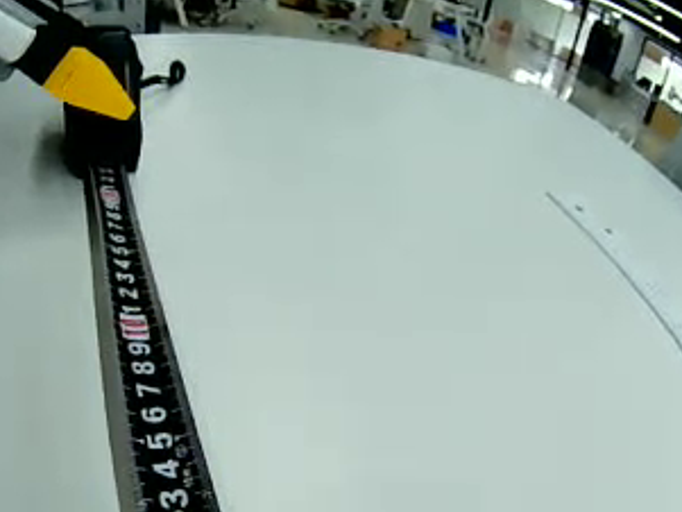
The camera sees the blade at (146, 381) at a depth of 0.145 m.
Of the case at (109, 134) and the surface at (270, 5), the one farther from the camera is the surface at (270, 5).
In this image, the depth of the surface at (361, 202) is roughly 0.298 m.
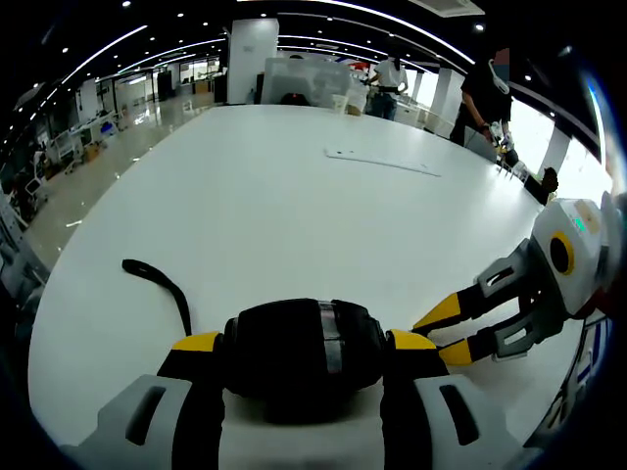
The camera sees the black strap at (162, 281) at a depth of 0.164 m.
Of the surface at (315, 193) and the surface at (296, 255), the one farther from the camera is the surface at (315, 193).
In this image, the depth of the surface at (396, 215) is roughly 0.296 m.
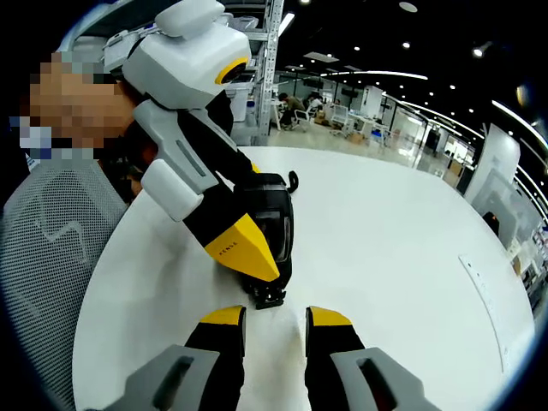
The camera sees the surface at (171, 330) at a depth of 0.116 m.
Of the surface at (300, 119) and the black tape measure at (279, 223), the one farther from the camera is the surface at (300, 119).
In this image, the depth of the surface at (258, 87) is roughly 1.125 m.
